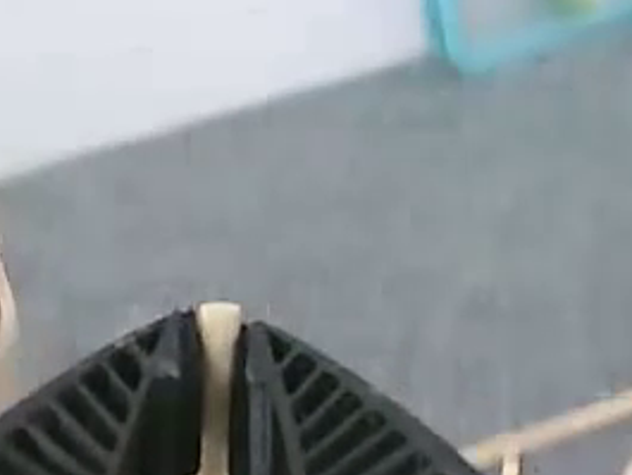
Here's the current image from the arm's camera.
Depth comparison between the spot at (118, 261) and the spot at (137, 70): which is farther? The spot at (137, 70)
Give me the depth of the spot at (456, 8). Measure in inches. Around 24.5 inches
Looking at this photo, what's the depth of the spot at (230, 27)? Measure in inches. Around 22.9 inches
